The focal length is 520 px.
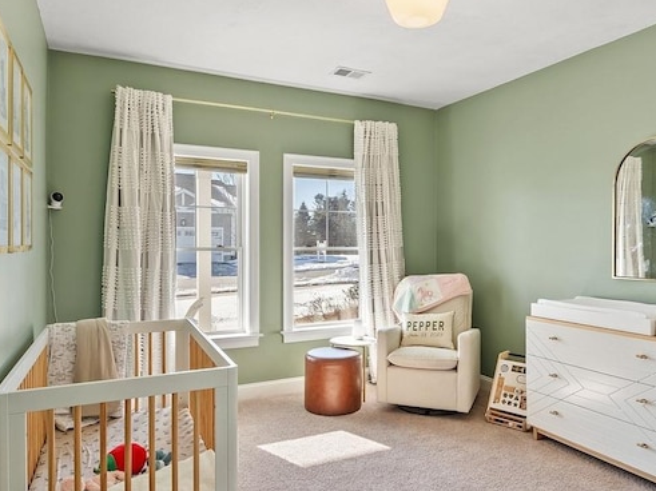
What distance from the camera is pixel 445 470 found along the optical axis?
2824 mm

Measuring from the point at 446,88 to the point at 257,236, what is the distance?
201 centimetres

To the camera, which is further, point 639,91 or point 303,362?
point 303,362

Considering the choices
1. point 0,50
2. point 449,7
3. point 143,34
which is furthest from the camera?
point 143,34

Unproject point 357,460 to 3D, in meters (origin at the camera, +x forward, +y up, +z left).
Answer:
(2.97, -1.25, -0.17)

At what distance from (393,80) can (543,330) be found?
2.25m

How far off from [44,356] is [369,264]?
2590 mm

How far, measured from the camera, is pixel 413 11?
2.13 m

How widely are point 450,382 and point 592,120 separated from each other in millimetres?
2042

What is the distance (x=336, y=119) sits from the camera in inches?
176

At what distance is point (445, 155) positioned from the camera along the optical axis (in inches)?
189

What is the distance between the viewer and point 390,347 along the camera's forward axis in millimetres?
3878

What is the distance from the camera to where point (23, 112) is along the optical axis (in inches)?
90.1

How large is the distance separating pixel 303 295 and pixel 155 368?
1300 mm

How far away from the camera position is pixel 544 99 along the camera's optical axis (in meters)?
3.74

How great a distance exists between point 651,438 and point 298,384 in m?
2.64

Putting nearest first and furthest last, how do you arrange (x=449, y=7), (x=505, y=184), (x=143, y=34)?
1. (x=449, y=7)
2. (x=143, y=34)
3. (x=505, y=184)

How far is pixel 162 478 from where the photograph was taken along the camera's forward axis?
1.83 m

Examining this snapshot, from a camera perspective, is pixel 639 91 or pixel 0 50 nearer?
pixel 0 50

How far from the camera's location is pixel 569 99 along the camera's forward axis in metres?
3.53

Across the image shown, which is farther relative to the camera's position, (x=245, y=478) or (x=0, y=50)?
(x=245, y=478)

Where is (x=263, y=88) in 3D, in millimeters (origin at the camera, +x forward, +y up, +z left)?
(4225, 1271, 513)

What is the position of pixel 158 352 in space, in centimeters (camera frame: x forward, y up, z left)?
(374, -76, 119)
